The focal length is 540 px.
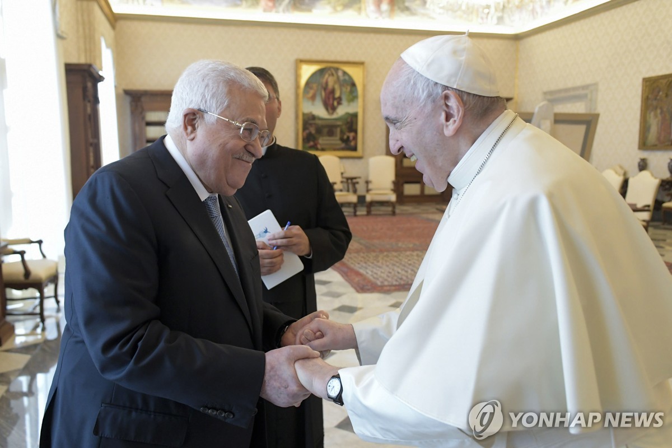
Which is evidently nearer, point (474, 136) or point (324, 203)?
point (474, 136)

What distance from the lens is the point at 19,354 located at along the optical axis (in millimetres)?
4551

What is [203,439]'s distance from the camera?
1.59 m

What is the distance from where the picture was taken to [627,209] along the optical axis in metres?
1.57

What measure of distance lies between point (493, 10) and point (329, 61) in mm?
4869

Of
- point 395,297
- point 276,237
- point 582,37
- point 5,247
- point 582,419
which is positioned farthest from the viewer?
point 582,37

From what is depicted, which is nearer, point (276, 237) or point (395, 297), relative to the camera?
point (276, 237)

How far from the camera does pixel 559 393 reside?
4.23ft

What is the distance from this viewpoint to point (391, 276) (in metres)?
7.47

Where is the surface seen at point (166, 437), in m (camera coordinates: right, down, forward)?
(-0.48, 0.60, 1.51)

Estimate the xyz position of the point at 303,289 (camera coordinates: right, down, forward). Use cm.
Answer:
(-17, 33, 277)

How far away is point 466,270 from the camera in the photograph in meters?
1.33

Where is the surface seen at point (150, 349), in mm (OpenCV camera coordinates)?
(-477, 322, 1389)

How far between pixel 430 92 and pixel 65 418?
1.40 m

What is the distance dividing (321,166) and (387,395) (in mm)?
1783

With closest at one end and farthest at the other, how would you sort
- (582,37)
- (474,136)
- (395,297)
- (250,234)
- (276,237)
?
(474,136), (250,234), (276,237), (395,297), (582,37)

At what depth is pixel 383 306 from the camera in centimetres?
609

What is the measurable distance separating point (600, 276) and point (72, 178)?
806 centimetres

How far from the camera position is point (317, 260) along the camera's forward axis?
274 centimetres

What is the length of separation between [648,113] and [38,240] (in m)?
12.6

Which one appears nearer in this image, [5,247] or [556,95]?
[5,247]

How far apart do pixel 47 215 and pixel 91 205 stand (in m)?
7.14

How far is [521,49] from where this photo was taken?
55.6ft
